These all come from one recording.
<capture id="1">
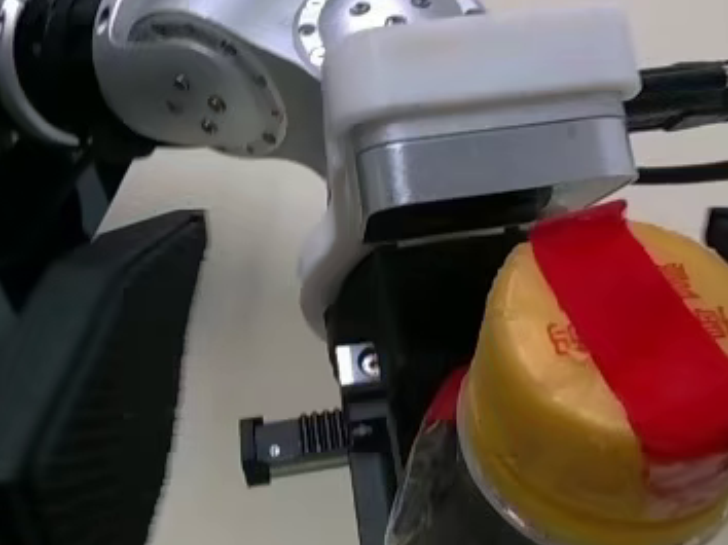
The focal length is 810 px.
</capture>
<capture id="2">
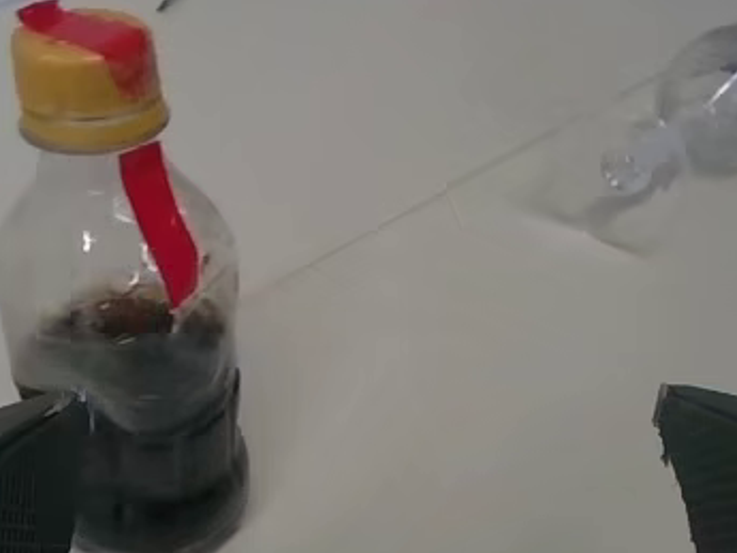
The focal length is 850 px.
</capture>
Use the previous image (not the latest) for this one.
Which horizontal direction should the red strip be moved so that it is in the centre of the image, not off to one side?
left
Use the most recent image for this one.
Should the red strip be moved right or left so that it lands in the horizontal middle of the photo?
right
